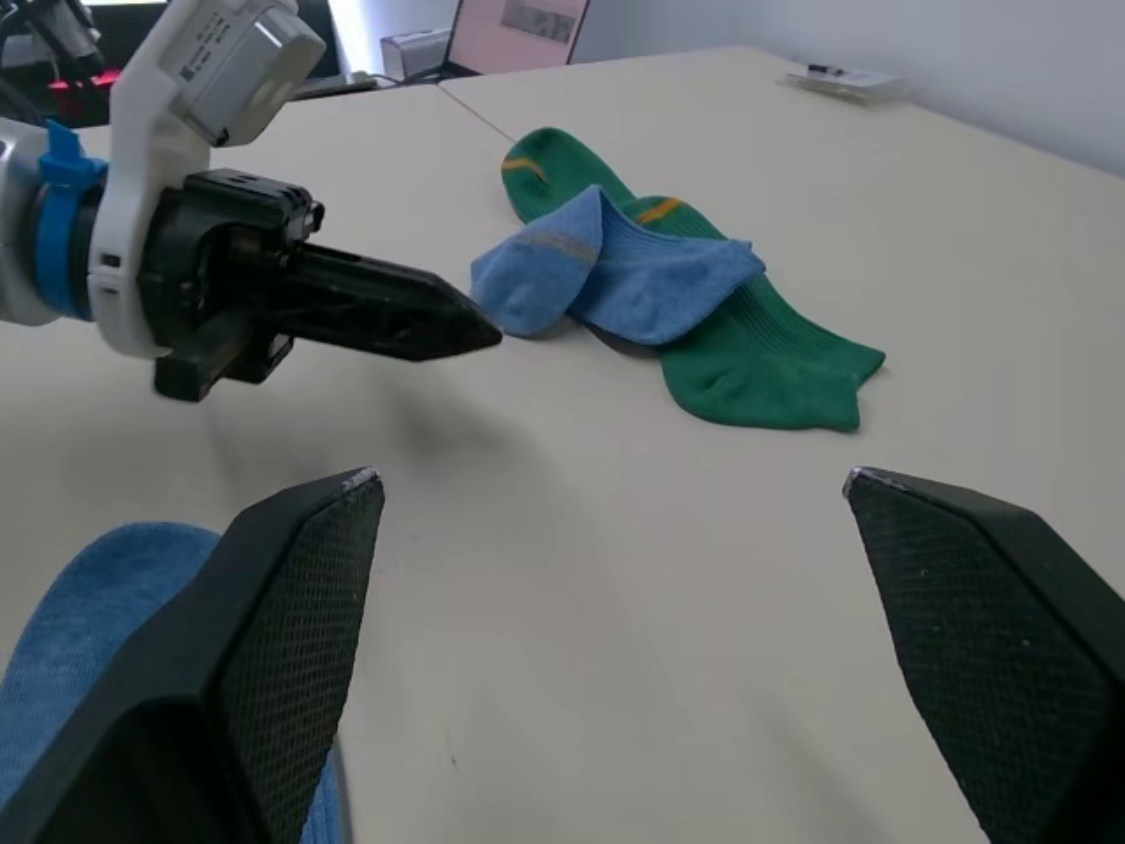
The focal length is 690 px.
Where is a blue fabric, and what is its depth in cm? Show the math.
Position in the image: (584, 262)
Opposite edges: (485, 256), (755, 274)
Apparent size = √((755 - 485)² + (274 - 256)²) = 271 px
True size ≈ 14.1 cm
Distance from the camera = focal length · true size / apparent size = 690 · 14.1 / 271 = 35.9 cm
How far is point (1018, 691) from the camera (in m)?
0.066
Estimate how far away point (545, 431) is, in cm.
31.1
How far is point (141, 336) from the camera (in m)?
0.226
